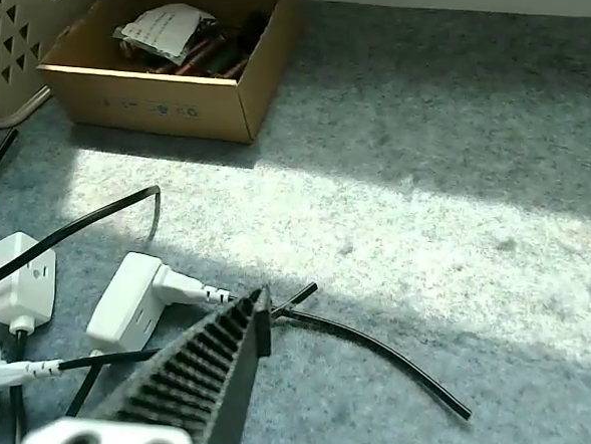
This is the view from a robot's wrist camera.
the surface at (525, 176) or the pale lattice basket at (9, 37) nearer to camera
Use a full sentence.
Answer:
Of the two, the surface at (525, 176) and the pale lattice basket at (9, 37), the one nearest the camera is the surface at (525, 176).
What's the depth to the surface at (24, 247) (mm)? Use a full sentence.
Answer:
The range from the camera to the surface at (24, 247) is 250 millimetres.
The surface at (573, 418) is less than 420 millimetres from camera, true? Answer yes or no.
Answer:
Yes.
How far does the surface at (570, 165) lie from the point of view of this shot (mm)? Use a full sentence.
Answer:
The surface at (570, 165) lies at roughly 272 millimetres from the camera.
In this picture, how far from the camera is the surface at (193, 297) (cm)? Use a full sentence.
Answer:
The camera is separated from the surface at (193, 297) by 23.2 centimetres.
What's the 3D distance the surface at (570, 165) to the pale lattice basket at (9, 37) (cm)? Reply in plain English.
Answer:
Straight-line distance, the surface at (570, 165) to the pale lattice basket at (9, 37): 38.9 centimetres.
